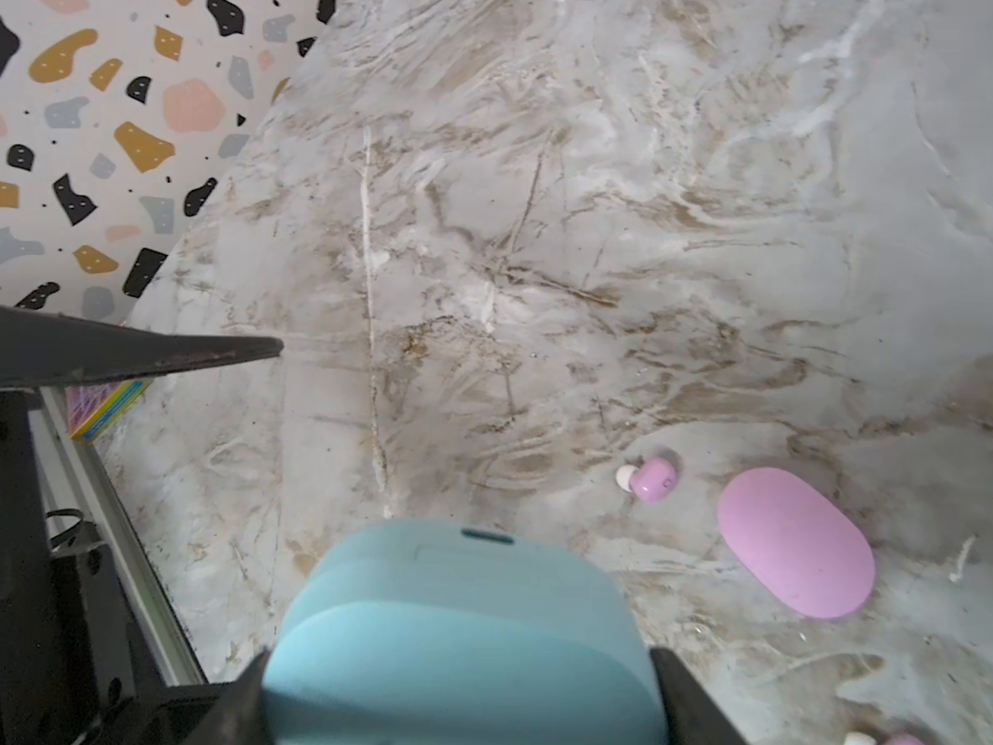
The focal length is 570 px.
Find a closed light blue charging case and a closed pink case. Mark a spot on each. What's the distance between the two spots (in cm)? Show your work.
Closed light blue charging case: at (464, 679), depth ~ 7.8 cm
Closed pink case: at (794, 544), depth ~ 22.3 cm
Offset across the image ~ 13.4 cm
Depth offset = 22.3 - 7.8 = 14.5 cm
Total distance = sqrt(offset across the image**2 + depth offset**2) = sqrt(13.4**2 + 14.5**2) = 19.7 cm
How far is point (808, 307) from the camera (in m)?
0.27
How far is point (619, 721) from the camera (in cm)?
7.8
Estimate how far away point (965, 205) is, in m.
0.26
